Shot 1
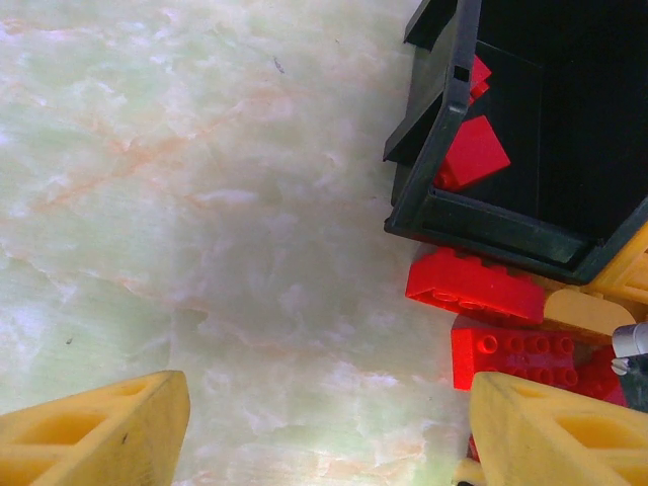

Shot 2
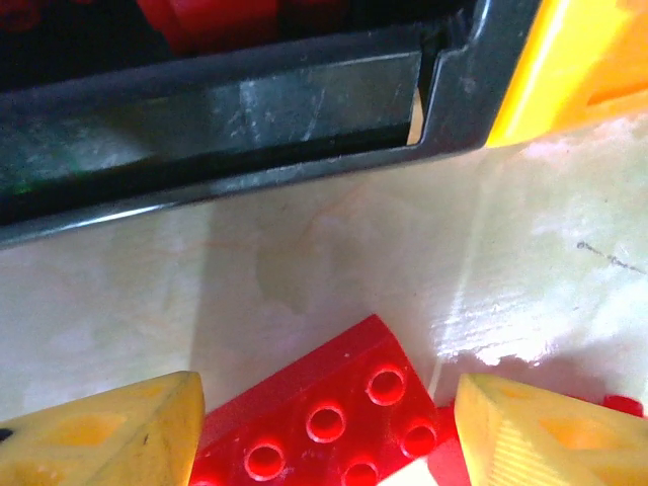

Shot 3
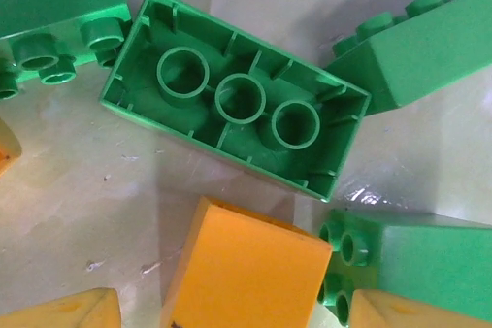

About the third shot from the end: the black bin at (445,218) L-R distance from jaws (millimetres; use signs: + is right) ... +56
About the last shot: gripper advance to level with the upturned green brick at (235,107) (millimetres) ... 35
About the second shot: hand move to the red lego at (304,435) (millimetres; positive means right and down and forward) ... -6, +12, -10
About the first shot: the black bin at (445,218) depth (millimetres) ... 195
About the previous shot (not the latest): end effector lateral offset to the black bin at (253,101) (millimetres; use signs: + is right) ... -12
